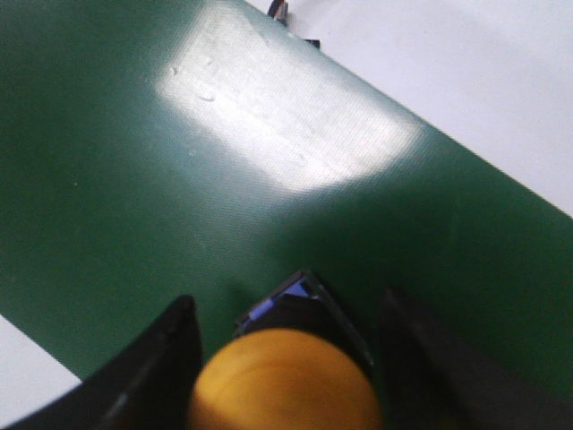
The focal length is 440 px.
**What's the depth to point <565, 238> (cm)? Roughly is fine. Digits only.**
15

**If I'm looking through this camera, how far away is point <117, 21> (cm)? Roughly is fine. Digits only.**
16

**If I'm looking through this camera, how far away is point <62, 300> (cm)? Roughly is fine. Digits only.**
17

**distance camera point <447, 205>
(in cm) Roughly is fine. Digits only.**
15

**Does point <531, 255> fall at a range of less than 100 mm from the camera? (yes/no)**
no

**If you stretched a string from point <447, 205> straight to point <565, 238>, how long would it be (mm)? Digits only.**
39

